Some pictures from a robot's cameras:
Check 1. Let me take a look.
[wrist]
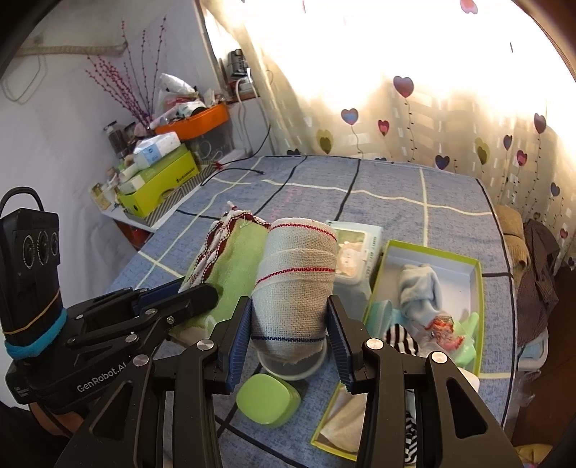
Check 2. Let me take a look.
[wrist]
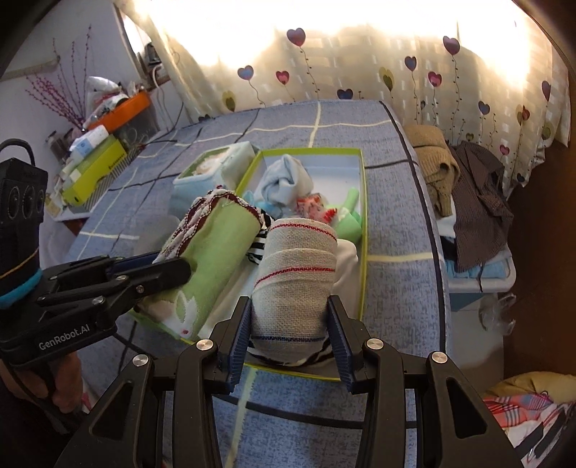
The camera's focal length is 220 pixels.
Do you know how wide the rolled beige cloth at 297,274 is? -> 0.040m.
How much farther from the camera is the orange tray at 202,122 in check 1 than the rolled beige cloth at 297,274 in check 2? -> 0.524m.
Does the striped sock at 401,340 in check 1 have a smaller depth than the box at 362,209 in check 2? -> Yes.
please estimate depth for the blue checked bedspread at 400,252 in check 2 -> 0.207m.
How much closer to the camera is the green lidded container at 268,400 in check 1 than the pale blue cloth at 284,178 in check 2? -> 0.071m.
